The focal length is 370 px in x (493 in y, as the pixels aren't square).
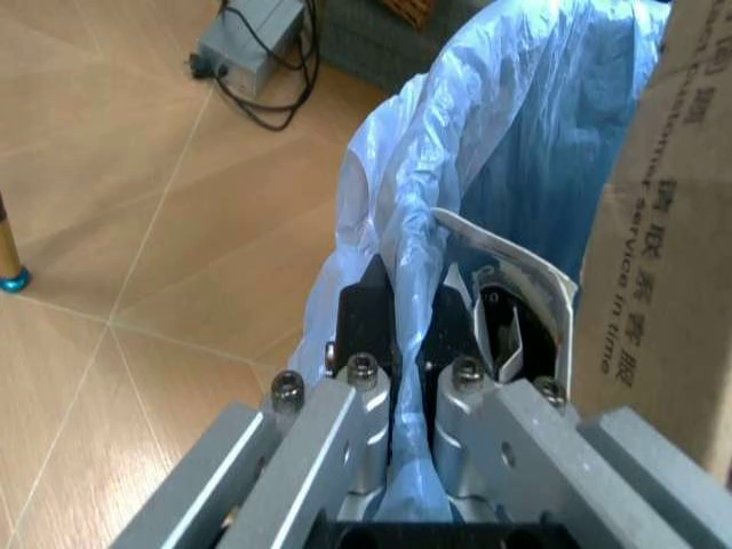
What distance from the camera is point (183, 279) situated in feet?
1.850

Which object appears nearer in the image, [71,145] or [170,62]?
[71,145]

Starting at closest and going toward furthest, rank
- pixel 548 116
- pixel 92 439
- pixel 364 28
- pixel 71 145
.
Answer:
pixel 548 116, pixel 92 439, pixel 71 145, pixel 364 28

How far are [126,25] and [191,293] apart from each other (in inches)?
19.93

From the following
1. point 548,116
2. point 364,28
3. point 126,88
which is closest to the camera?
point 548,116

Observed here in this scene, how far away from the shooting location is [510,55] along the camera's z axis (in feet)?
0.447

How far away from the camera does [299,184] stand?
707mm

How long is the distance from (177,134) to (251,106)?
151mm

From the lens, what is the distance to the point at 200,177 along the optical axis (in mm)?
649

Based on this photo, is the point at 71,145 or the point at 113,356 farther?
the point at 71,145

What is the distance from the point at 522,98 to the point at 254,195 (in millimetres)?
586

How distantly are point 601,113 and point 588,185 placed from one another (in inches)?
1.06

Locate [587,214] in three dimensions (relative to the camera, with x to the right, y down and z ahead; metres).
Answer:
(0.111, -0.023, 0.180)

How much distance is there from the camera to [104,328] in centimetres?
50.3

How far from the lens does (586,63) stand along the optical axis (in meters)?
0.145

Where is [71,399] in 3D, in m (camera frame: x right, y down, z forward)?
(-0.363, 0.116, 0.459)

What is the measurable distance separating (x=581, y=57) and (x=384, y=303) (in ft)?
0.376

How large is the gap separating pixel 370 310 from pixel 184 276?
21.27 inches

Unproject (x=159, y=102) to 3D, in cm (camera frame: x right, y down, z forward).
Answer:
(-38.3, -24.6, 69.6)

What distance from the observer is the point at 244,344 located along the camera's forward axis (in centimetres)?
55.0

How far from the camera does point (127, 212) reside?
0.584m

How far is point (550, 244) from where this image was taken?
0.640 feet

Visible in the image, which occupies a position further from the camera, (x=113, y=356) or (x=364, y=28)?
(x=364, y=28)
